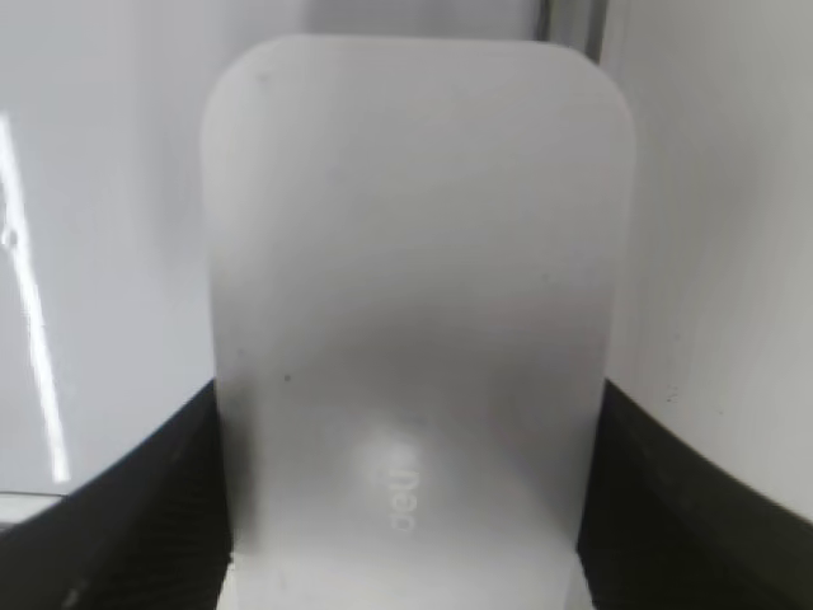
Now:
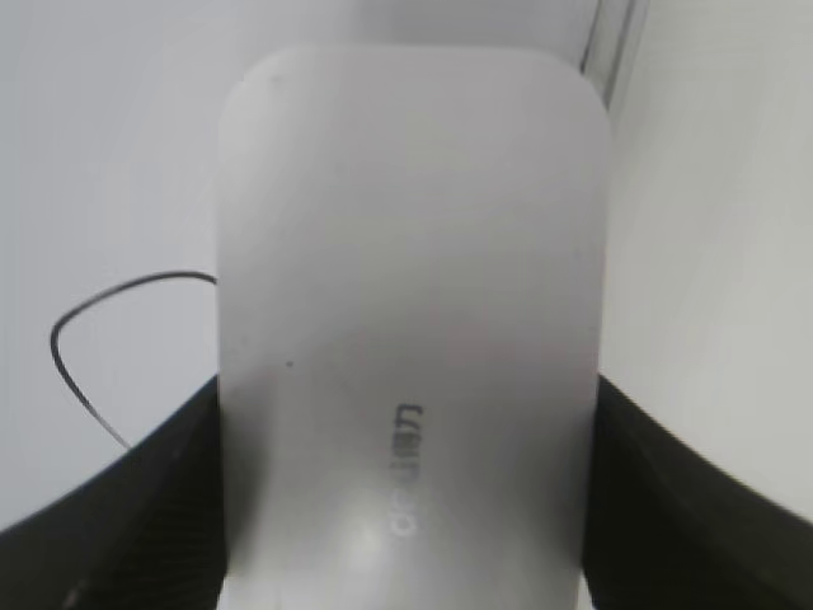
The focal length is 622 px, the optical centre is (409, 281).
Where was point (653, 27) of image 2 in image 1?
out of view
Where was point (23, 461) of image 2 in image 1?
out of view
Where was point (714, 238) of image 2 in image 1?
out of view
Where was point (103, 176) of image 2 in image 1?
out of view
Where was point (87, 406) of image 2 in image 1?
out of view
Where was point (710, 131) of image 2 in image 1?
out of view
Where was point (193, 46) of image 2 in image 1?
out of view
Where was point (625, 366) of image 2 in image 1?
out of view
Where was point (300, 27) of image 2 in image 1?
out of view
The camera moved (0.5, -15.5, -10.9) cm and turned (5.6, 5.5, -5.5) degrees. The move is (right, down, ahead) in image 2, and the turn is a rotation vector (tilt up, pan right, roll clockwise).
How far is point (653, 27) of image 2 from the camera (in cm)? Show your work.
In image 1: out of view, so can't triangulate
Depth ≈ 23.5 cm
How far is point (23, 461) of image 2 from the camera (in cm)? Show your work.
In image 1: out of view, so can't triangulate
Depth ≈ 25.0 cm
